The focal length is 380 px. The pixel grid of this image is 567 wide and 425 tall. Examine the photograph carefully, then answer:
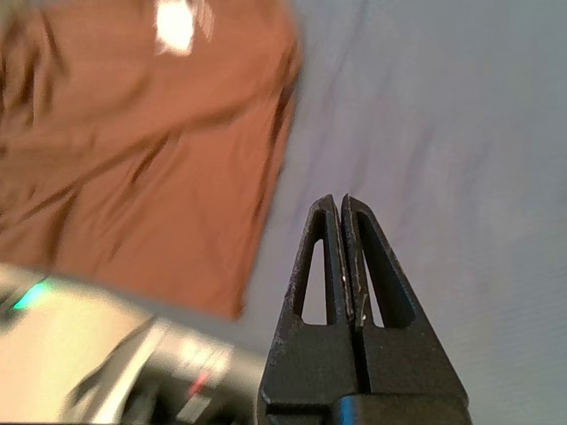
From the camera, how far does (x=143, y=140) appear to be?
19.76 inches

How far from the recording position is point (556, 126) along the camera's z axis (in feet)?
1.251

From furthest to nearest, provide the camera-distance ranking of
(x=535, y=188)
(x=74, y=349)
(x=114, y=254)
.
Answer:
(x=74, y=349)
(x=114, y=254)
(x=535, y=188)

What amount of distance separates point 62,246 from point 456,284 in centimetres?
49.5

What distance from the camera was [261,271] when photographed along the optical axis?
0.441 m

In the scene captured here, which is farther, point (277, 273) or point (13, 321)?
point (13, 321)

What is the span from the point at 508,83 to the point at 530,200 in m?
0.136

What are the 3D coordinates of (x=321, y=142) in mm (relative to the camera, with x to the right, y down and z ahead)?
(46, -83, 448)

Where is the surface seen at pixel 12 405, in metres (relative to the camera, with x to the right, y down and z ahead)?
(-0.781, 0.559, 1.132)

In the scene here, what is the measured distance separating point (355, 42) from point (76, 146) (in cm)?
38.7

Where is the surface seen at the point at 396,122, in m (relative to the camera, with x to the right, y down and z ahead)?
(0.130, -0.103, 0.428)

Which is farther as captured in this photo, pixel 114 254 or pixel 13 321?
pixel 13 321

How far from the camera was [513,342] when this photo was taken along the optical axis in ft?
1.155

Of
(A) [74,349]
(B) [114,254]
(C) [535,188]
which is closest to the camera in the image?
(C) [535,188]

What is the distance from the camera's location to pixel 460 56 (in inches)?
16.82

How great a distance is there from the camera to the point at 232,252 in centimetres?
45.3

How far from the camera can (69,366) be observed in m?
1.141

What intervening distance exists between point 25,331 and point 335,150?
123.8 cm

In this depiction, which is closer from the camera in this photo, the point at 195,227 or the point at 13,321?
the point at 195,227

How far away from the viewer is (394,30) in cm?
45.9

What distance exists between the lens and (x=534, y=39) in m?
0.406

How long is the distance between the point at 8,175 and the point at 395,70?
1.726ft

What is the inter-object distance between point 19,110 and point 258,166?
360 mm
